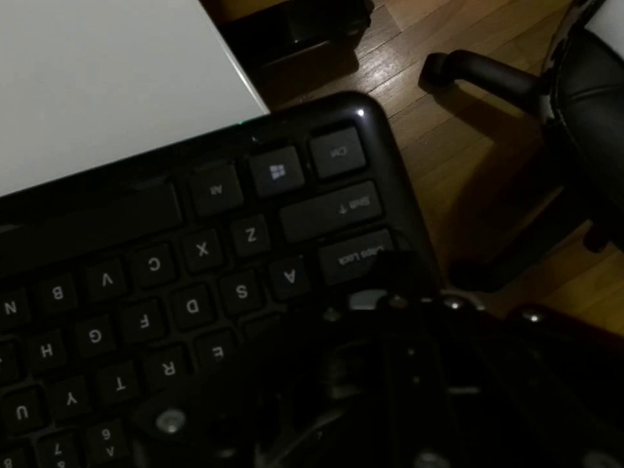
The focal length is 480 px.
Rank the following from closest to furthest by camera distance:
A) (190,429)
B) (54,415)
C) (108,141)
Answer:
(190,429) → (54,415) → (108,141)

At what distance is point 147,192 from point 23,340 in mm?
73

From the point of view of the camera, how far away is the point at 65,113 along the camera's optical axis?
0.650ft

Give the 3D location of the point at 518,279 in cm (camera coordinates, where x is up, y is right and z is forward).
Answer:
(-9.0, 40.5, 94.0)

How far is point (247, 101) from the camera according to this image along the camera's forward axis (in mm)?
198

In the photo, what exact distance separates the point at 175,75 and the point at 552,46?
0.455 metres

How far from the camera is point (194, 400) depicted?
0.090m

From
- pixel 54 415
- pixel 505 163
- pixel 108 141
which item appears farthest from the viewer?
pixel 505 163

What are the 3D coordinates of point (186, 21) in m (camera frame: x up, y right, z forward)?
(0.089, -0.052, 0.198)

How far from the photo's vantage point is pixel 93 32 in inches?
7.81

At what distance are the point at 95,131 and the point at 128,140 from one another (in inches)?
0.56

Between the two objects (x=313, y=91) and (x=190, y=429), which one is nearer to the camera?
(x=190, y=429)

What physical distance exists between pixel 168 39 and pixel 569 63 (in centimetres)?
43.7

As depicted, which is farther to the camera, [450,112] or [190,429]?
[450,112]

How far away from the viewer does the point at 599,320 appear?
0.942 metres

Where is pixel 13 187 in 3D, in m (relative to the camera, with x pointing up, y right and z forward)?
(0.019, -0.125, 0.198)

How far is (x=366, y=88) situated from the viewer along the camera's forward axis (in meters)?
0.940

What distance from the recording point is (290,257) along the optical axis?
17.7cm

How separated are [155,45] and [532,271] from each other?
90.6 centimetres

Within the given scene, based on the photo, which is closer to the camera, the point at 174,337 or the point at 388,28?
the point at 174,337

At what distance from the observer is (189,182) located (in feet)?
0.591

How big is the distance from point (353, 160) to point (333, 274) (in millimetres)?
43

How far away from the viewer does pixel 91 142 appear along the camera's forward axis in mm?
198
